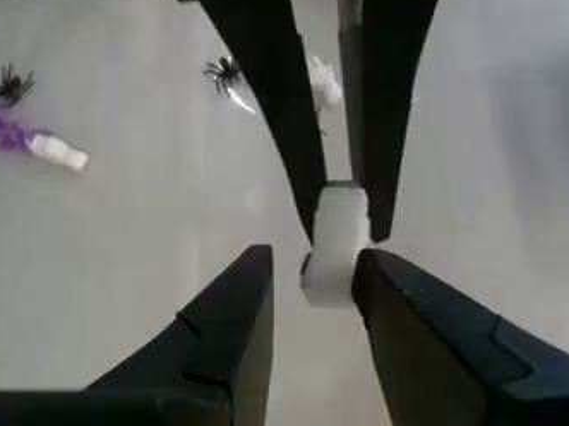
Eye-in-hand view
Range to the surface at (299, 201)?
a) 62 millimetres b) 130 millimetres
b
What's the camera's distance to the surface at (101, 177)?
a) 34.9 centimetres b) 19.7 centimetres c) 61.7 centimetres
a
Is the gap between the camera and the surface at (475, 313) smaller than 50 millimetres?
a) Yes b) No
b
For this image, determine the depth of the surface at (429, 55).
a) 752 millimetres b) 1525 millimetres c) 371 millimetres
c
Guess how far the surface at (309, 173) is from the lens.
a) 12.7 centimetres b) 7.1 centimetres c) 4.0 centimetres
a
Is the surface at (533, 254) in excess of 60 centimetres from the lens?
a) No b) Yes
a
